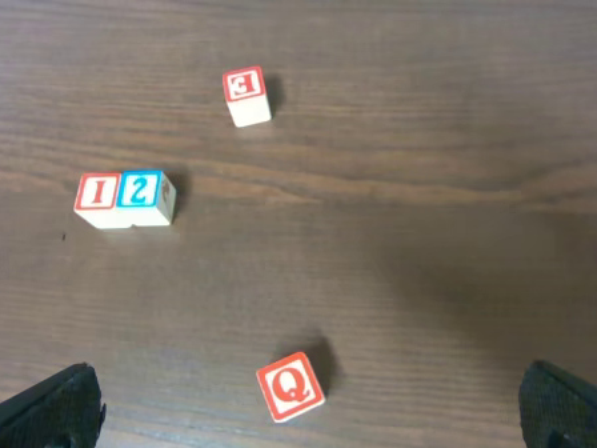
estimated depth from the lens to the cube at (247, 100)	0.32 metres
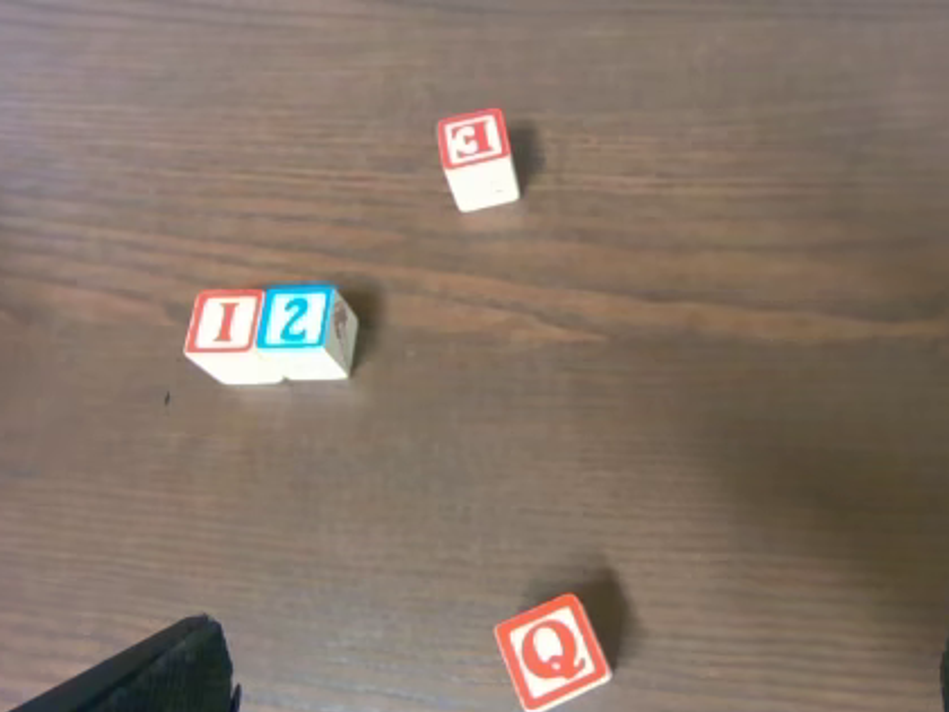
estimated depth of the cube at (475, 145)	0.32 metres
